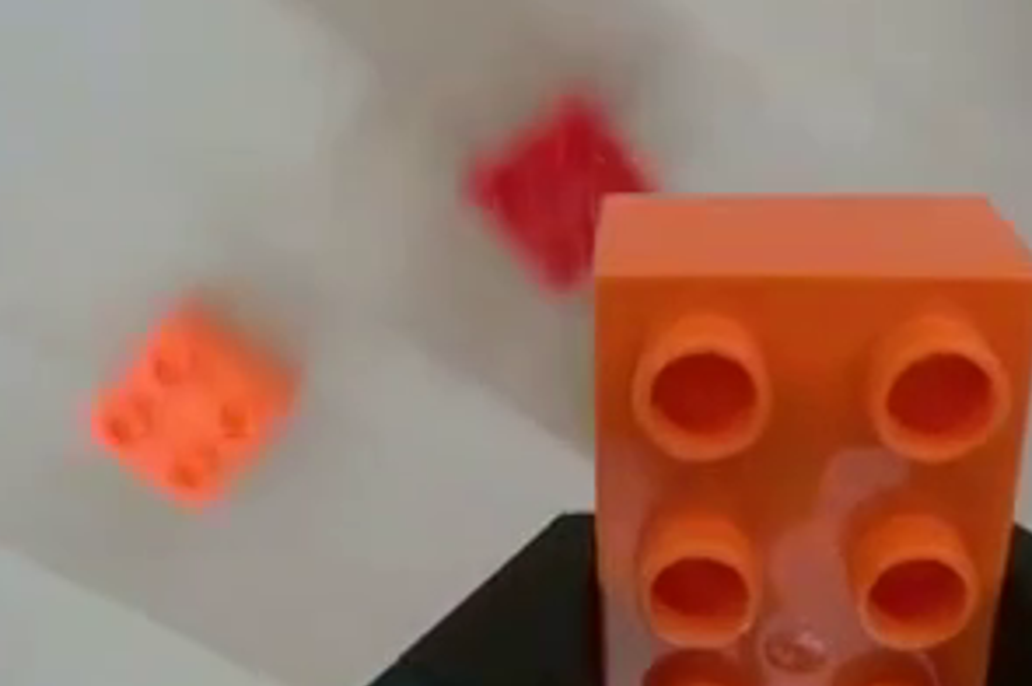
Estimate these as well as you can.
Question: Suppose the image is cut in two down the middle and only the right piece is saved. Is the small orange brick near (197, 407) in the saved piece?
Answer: no

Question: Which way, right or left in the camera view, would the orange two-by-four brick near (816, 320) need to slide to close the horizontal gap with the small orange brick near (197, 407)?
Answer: left

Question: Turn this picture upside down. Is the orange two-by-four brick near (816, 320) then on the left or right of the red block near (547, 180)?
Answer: left

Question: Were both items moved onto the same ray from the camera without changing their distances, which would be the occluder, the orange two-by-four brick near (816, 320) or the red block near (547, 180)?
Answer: the orange two-by-four brick

